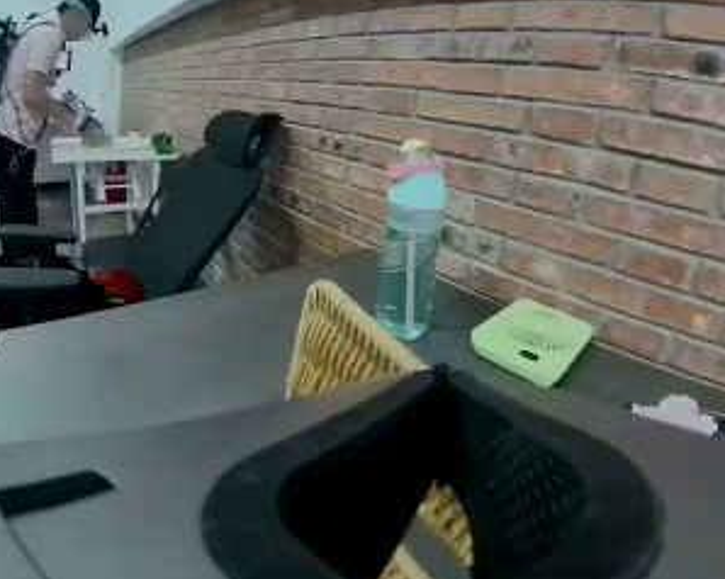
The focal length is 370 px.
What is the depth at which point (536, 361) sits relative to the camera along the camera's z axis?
43.6cm

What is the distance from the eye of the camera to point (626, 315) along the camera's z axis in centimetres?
47.3

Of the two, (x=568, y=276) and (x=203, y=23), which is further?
(x=203, y=23)

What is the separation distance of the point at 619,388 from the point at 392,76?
0.701 m

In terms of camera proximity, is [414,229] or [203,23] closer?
[414,229]

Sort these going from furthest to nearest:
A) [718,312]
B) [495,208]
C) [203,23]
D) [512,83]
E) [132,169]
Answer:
[132,169] → [203,23] → [495,208] → [512,83] → [718,312]

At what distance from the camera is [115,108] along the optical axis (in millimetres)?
3376

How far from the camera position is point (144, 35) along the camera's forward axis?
2.196 m

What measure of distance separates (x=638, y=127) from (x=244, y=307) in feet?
2.093

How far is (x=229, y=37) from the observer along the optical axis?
1204 mm

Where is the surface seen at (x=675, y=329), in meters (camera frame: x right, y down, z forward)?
(0.442, 0.084, 0.423)

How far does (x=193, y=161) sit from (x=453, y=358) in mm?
1094

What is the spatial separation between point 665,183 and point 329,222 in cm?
75.7

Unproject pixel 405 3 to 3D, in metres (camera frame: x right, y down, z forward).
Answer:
(0.062, -0.579, 0.606)

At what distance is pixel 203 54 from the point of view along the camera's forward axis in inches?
55.84

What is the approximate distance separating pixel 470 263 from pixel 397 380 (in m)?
0.579

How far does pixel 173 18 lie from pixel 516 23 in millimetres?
1909

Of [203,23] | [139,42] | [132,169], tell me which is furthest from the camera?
[139,42]

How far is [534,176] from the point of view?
52.0 cm

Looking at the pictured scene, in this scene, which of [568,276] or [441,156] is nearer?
[568,276]

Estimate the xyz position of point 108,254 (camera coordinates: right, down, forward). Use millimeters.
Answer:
(-1030, -96, 1416)

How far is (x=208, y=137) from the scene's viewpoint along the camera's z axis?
110.0 centimetres

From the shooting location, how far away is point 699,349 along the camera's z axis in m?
0.402
